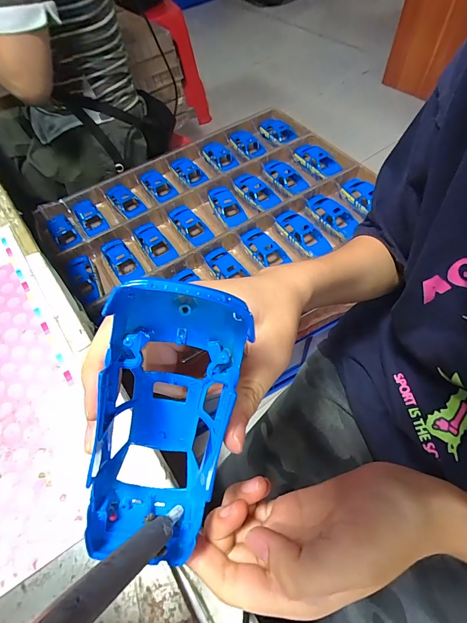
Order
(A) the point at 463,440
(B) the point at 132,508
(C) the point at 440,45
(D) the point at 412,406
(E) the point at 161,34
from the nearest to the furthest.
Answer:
(B) the point at 132,508, (A) the point at 463,440, (D) the point at 412,406, (E) the point at 161,34, (C) the point at 440,45

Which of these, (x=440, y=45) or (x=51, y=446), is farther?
(x=440, y=45)

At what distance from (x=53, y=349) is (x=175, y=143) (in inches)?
31.18

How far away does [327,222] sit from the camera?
2.015ft

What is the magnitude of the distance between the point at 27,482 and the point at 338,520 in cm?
20.7

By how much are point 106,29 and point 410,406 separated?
2.630ft

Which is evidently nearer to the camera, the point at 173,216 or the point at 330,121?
the point at 173,216

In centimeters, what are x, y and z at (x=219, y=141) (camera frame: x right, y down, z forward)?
(-3.4, -40.7, 76.0)

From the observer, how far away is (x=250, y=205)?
65.9 cm

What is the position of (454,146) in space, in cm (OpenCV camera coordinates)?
(14.3, -10.7, 20.6)

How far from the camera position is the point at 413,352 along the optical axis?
32.6 centimetres

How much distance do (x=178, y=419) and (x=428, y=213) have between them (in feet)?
0.765

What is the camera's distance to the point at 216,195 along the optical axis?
65.6cm

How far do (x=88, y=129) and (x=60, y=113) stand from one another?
6.0 cm

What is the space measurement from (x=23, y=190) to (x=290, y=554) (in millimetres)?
929

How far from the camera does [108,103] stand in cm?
69.3

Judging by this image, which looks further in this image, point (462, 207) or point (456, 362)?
point (456, 362)

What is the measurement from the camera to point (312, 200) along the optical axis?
2.103 feet

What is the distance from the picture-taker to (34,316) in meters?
0.292

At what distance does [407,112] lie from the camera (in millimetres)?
1747

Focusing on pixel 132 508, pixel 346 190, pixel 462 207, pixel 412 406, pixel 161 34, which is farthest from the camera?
pixel 161 34

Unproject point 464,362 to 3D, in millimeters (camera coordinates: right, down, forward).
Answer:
(218, 48, 299)

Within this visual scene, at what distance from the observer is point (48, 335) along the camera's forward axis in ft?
0.924
